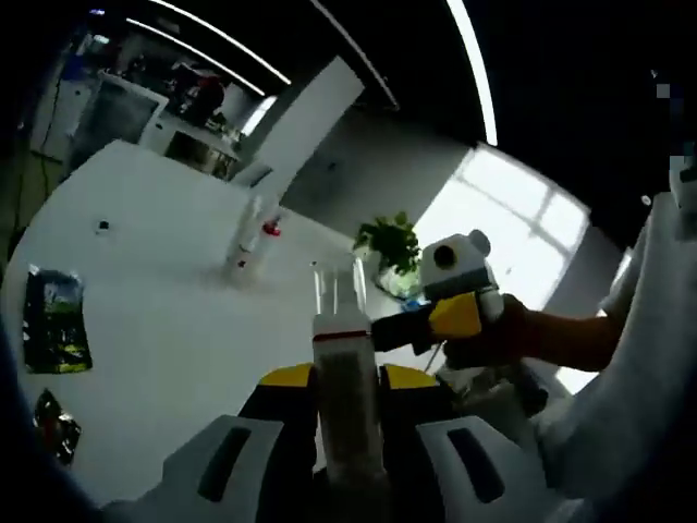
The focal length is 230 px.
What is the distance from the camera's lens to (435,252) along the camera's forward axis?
0.23m

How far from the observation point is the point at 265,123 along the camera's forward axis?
2.47m

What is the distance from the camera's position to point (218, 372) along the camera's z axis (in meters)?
0.24

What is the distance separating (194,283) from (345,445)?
0.38 meters

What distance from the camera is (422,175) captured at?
105.79 inches

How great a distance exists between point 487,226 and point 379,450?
2.64 m

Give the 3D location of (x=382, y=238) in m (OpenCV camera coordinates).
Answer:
(0.156, -0.120, 1.184)

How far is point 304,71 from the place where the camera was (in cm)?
238.4

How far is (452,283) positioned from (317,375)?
170 millimetres

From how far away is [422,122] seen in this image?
9.181 ft

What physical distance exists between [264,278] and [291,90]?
301.9 cm

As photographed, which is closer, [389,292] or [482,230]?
[389,292]

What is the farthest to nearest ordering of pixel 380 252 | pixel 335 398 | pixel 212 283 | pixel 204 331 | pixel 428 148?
pixel 428 148, pixel 380 252, pixel 212 283, pixel 204 331, pixel 335 398

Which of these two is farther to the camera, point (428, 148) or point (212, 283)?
point (428, 148)

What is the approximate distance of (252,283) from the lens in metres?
0.47

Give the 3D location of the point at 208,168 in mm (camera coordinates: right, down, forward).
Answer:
(-2601, -1678, 3341)

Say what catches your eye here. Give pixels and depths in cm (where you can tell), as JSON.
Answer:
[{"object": "green packet", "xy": [54, 321]}, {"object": "small dark packet", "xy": [52, 425]}, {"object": "slim bottle", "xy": [344, 376], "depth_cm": 9.4}, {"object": "potted plant", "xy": [390, 240], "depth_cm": 118.4}]

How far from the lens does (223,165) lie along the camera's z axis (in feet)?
11.02
